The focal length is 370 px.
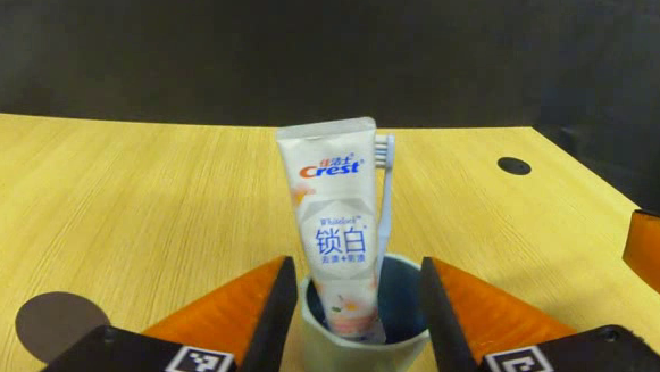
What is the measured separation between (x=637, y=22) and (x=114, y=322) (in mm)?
944

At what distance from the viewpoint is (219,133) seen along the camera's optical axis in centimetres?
57.3

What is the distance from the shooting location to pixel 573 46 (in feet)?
1.624

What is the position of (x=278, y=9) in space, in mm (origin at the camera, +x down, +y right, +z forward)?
(-268, -75, 438)

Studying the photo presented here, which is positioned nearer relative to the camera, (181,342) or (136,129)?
(181,342)

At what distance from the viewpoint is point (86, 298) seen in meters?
0.268

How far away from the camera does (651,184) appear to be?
0.710 meters

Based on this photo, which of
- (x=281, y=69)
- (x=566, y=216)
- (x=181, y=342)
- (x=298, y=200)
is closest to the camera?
(x=181, y=342)

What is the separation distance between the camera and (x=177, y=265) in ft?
1.079

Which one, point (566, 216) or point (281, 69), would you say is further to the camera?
point (281, 69)

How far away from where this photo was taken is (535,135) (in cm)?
62.3

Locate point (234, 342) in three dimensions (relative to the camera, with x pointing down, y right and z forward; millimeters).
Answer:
(53, -28, 95)

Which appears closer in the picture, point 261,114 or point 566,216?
point 566,216

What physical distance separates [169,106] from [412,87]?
401mm

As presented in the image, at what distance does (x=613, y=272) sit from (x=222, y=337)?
412 mm

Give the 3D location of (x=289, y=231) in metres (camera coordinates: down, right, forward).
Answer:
(0.057, -0.044, 0.391)

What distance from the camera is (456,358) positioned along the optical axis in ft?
0.293

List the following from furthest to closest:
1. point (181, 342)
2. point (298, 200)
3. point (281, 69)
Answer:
1. point (281, 69)
2. point (298, 200)
3. point (181, 342)

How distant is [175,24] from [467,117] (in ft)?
1.692

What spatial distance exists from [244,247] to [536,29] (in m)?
0.565

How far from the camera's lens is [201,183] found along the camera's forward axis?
452 mm

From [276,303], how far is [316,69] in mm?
460

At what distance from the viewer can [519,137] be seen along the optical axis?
614 mm
